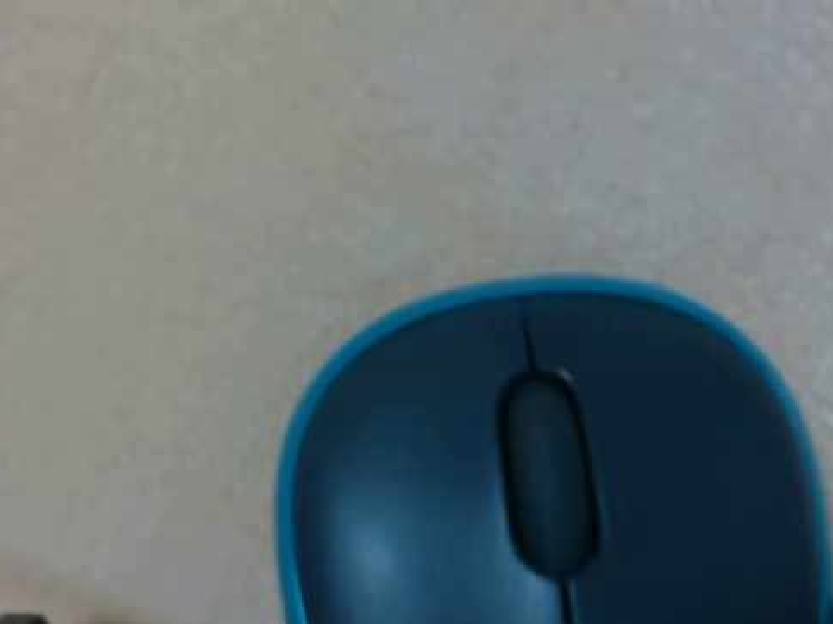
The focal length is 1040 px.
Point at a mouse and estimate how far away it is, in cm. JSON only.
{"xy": [554, 564], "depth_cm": 9.8}
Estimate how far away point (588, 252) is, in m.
0.122
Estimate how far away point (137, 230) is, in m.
0.121
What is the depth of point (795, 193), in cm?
12.1
